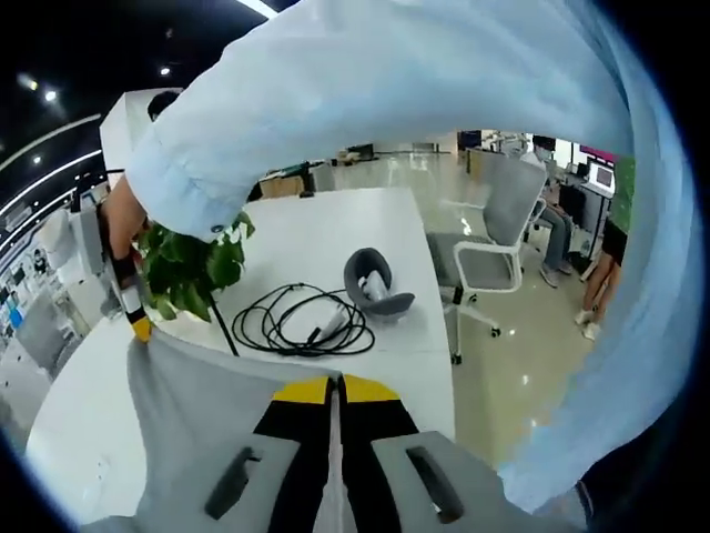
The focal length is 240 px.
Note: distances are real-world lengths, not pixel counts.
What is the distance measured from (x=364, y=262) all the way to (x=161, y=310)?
46.9cm

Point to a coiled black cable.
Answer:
[298,323]

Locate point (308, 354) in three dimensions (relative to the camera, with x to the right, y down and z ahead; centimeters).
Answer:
(-6.9, 15.5, 41.1)

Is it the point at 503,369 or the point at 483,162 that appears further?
the point at 483,162

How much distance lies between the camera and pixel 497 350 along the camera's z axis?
113.6 centimetres

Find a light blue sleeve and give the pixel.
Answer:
(367,100)

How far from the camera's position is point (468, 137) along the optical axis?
5.106 m

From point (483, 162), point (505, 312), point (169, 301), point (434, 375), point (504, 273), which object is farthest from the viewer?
point (483, 162)

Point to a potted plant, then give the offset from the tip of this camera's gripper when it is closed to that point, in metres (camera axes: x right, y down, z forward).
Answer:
(194, 267), offset (-0.300, -0.057, 0.276)

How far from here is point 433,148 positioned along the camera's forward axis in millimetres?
5877

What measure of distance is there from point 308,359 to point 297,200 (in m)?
1.159

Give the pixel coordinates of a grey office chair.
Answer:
[488,244]

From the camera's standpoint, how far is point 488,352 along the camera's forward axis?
1141mm

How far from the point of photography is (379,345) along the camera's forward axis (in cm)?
41.7

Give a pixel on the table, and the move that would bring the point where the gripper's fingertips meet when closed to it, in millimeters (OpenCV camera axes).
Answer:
(332, 233), offset (-50, -186, 746)

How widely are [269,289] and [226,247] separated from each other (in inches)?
8.04

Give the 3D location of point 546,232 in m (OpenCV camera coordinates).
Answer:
(2.511, -0.471, 2.123)

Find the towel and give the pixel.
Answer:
[200, 400]

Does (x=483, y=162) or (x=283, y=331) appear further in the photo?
(x=483, y=162)

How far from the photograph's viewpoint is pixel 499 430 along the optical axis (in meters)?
0.749

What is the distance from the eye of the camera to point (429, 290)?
20.88 inches

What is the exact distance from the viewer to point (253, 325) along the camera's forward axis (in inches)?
19.61

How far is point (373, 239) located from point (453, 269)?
0.476 m
